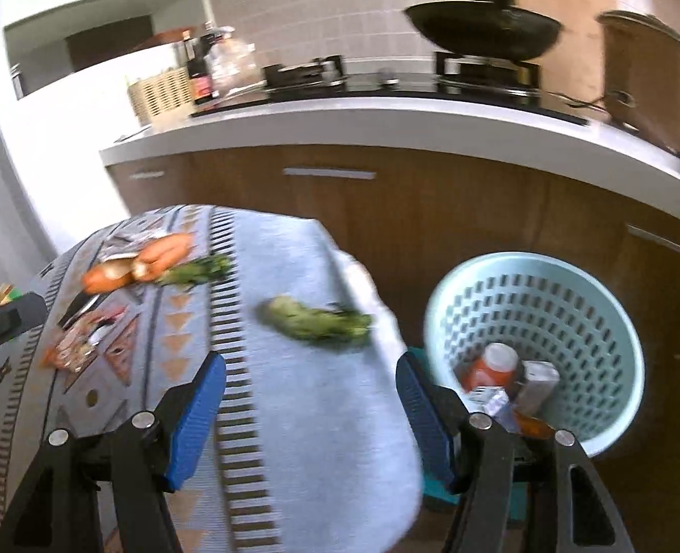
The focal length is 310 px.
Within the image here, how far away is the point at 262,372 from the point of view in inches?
8.51

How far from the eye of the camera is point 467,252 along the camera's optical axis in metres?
0.42

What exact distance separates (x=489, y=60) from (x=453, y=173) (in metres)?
0.34

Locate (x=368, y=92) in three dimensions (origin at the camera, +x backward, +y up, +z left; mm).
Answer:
(-395, 264, -45)

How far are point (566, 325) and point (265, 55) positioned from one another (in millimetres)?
1123

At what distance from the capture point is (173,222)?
37.9 cm

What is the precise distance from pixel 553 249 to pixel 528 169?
4.71 inches

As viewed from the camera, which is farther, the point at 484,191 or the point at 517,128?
the point at 484,191

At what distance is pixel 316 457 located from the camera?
16.9 centimetres

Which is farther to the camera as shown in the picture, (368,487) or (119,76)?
(119,76)

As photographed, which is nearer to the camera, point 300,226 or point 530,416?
point 300,226

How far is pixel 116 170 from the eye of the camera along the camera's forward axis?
656 mm

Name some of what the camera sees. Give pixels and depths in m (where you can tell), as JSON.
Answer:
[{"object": "pale-blue perforated plastic bin", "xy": [615, 318]}, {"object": "limp green vegetable scrap", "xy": [317, 326], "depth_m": 0.225}]

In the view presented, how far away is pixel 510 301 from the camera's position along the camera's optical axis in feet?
1.29

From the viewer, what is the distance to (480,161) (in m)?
0.33

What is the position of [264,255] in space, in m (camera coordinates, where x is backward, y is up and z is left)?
(-0.310, 0.022, 0.075)

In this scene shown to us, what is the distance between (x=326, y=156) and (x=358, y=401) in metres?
0.33

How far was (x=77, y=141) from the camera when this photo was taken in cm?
54.8
